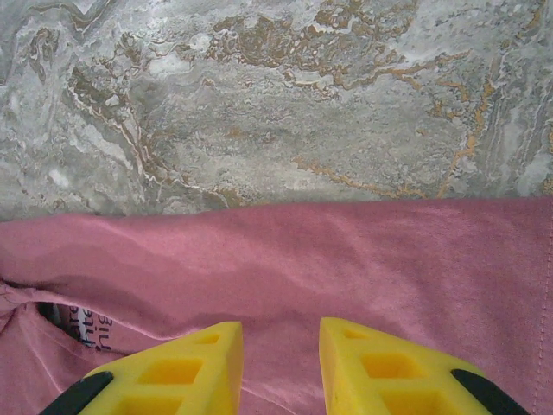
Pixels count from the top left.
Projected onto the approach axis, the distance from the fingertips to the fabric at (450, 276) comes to 0.05 m.
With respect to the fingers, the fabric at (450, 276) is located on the right.
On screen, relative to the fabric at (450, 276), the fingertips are lower.
